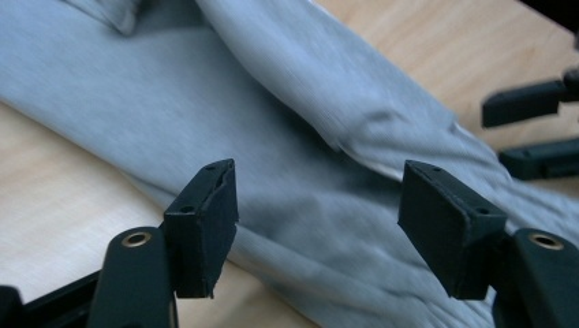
Depth comparison between pixel <495, 47> and pixel <48, 152>: which is farther? Answer: pixel <495, 47>
Depth reading at pixel <245, 245>? Answer in mm. No need to be exact. Just the number. Answer: 127
Straight-line distance, pixel <495, 47> to pixel <473, 37>? Answer in mm. No need to be exact. Just the number. Answer: 22
